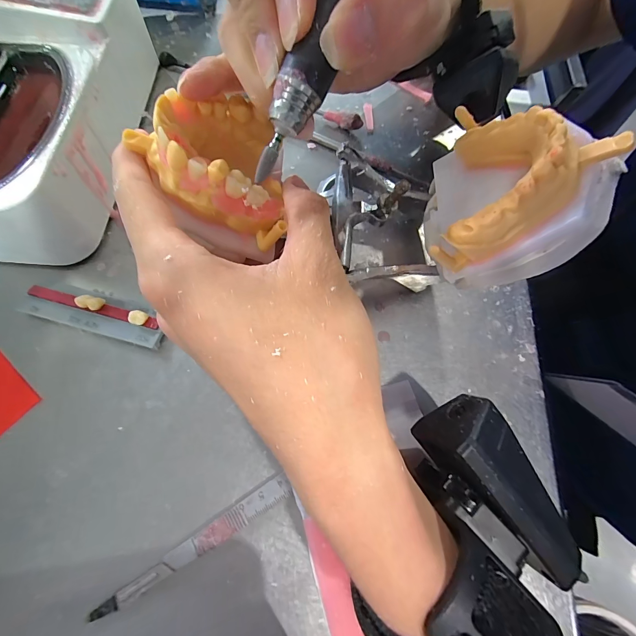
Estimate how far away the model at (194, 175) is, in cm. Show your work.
Opposite edges: (228, 95), (228, 259)
True span ≈ 6.9 cm
Span in pixels = 259 − 95 = 164 px
Focal length ≈ 320 px
Distance = focal length × true span / span in pixels = 320 × 6.9 / 164 = 13.5 cm
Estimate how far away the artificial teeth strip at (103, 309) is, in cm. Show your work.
Opposite edges: (28, 289), (157, 323)
True span ≈ 7.3 cm
Span in pixels = √((157 − 28)² + (323 − 289)²) = 133 px
Distance = focal length × true span / span in pixels = 320 × 7.3 / 133 = 17.6 cm
